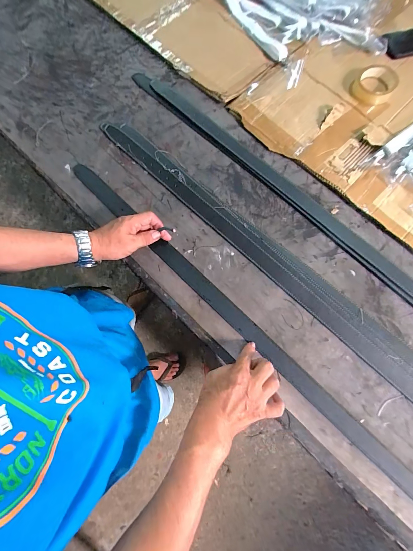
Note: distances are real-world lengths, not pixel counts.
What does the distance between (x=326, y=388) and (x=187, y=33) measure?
891 mm

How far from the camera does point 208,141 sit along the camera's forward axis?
588 millimetres

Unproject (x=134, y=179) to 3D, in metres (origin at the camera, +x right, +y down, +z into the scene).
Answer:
(-0.155, -0.205, 0.550)

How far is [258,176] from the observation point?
56.3 cm

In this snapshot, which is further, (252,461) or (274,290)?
(252,461)

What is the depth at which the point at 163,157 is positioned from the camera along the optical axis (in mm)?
557

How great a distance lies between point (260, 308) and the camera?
481 mm

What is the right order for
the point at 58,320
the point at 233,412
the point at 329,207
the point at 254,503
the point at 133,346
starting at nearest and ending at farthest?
the point at 58,320, the point at 233,412, the point at 133,346, the point at 329,207, the point at 254,503

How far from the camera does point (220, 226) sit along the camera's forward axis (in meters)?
0.52

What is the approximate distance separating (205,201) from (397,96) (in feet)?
1.74

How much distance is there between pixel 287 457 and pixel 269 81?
1.33 metres

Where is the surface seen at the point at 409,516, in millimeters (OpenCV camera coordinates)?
(310, 366, 391)

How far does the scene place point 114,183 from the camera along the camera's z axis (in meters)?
0.55

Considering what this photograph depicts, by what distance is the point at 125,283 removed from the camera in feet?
4.14

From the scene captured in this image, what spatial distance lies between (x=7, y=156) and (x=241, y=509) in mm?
2080

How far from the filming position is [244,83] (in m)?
0.61

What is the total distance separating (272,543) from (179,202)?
4.392 feet

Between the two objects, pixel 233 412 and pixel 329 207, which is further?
pixel 329 207

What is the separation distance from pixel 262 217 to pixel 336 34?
0.54m

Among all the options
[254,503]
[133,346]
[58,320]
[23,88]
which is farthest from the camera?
[254,503]

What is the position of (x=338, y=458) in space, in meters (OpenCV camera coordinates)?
(0.213, 0.295, 0.416)

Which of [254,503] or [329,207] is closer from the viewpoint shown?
[329,207]

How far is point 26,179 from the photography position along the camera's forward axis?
1.43 metres
